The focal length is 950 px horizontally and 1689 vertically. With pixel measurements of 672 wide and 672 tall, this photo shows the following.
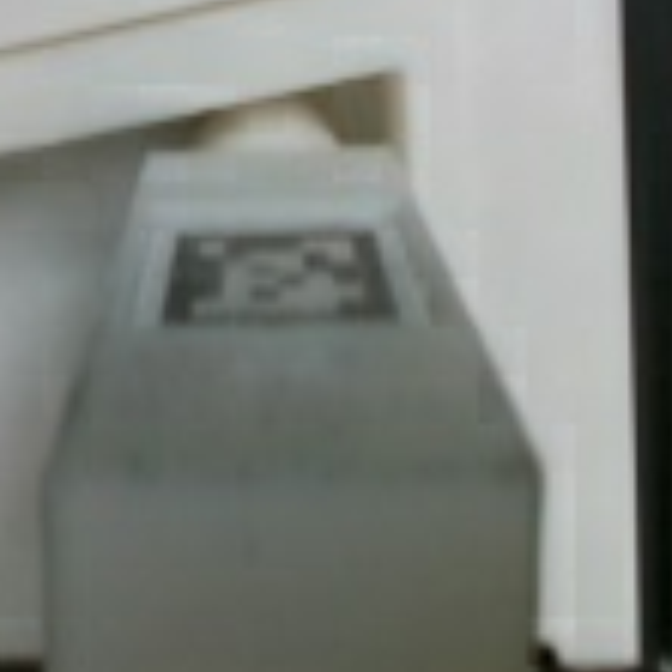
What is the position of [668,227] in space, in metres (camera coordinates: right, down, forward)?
(0.051, -0.010, 0.153)

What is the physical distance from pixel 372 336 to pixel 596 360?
56mm

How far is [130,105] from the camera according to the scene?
0.114m

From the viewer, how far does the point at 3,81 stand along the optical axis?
112 millimetres

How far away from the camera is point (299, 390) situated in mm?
68

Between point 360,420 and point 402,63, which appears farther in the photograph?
point 402,63

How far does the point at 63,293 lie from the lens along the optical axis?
0.471ft

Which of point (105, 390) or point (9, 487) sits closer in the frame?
point (105, 390)

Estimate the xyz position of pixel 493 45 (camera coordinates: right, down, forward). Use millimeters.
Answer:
(19, -20, 116)

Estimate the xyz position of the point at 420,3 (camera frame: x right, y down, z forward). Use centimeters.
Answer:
(1.0, -2.3, 11.5)

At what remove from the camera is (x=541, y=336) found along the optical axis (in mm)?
123

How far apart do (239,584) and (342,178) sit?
0.188ft

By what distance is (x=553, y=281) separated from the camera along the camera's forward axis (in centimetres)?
12.2

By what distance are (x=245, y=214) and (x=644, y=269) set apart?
0.077 meters

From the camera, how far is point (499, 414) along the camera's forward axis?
0.216ft

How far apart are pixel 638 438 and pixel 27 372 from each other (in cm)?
9.6

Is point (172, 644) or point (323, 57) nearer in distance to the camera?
point (172, 644)

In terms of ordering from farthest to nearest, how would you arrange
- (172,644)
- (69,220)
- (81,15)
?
(69,220) > (81,15) > (172,644)

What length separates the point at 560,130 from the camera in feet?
0.390

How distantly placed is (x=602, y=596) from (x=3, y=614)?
0.090 m

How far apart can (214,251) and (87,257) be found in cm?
5.8

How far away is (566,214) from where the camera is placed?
12.1 cm

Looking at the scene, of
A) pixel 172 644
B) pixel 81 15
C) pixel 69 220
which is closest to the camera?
pixel 172 644
